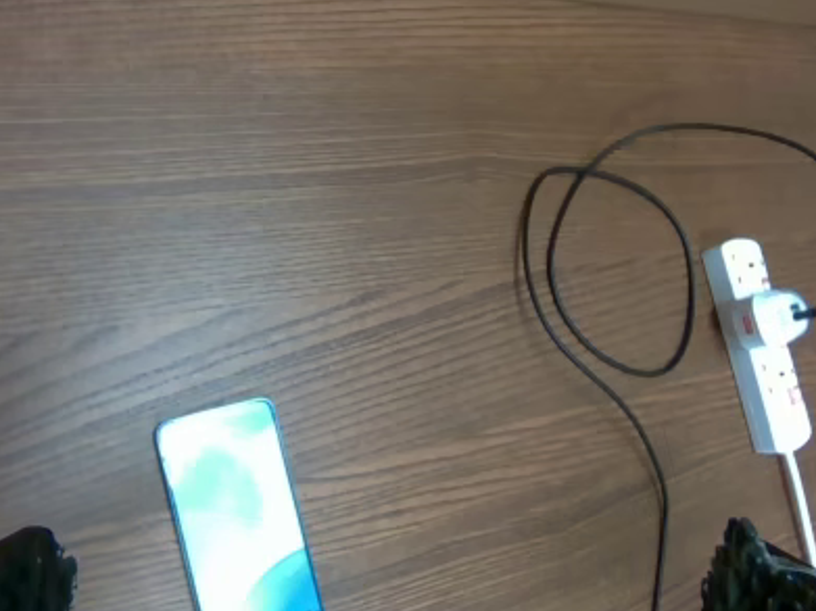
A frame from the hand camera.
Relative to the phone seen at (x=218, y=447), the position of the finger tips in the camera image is lower.
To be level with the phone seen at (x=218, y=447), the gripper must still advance 28 cm.
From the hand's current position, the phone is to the left.
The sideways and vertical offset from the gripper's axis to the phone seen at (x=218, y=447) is 11 cm left and 19 cm down.
